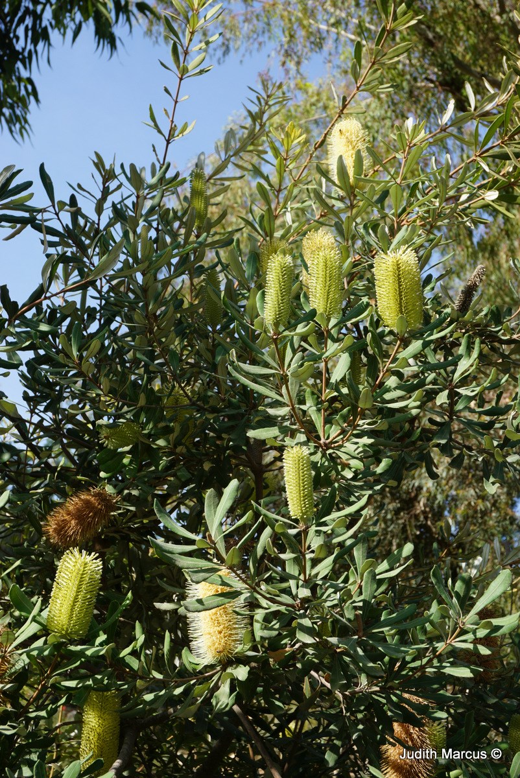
[request] Before the grasp: does the cylindrical flower spike at (214,625) fit within a 0.1 feet grip aperture? True or false?
[reply] False.
[request] how long is the cylindrical flower spike at (214,625)
(in feet) Use a full sentence.
[reply] End to end, the cylindrical flower spike at (214,625) spans about 0.3 feet.
[request] Length of the straight line joining the cylindrical flower spike at (214,625) and the brown seed cone at (80,518)? (in feet) Use a full sentence.
[reply] The distance from the cylindrical flower spike at (214,625) to the brown seed cone at (80,518) is 0.7 feet.
[request] Work out how long the brown seed cone at (80,518) is. (in feet) Use a full sentence.
[reply] Taking its longest dimension, the brown seed cone at (80,518) measures about 0.3 feet.
[request] Estimate the distance from the camera to the cylindrical flower spike at (214,625). (in feet) Use a full sentence.
[reply] The scene depth at the cylindrical flower spike at (214,625) is 3.8 feet.
[request] How far back from the lens is the brown seed cone at (80,518)? (in feet) Use a full sentence.
[reply] From where the picture was taken, the brown seed cone at (80,518) is about 4.2 feet away.
